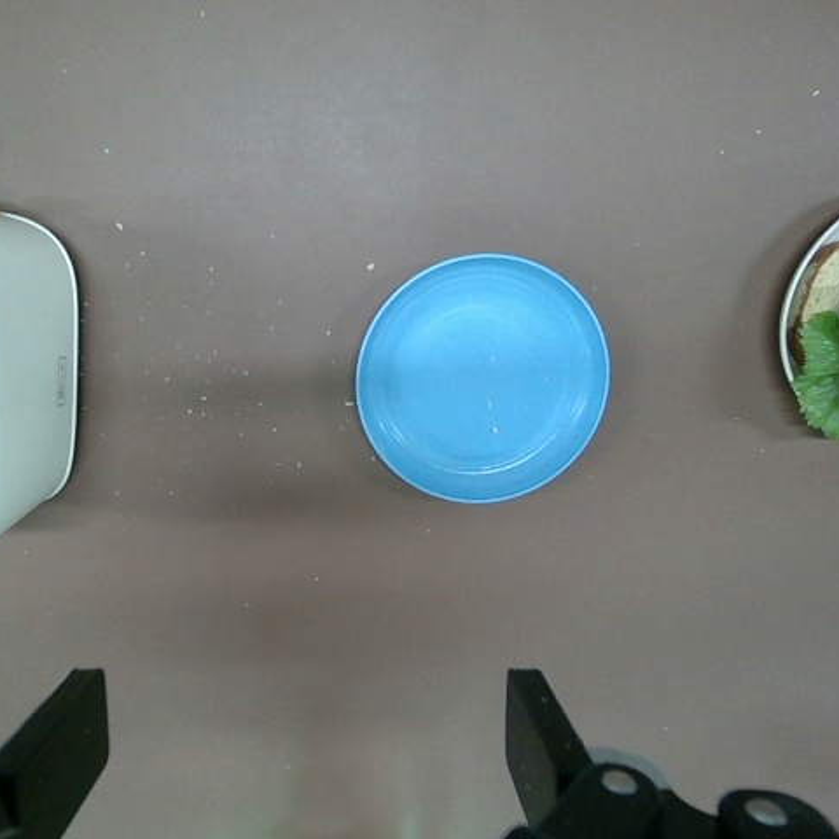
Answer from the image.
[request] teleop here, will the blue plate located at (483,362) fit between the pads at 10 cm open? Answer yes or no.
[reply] no
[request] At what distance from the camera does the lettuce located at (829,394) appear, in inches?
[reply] Maybe 20.5 in.
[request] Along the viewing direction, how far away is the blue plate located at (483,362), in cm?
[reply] Estimated at 54.4 cm.
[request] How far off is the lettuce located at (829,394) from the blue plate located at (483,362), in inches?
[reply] It's about 10.5 in.
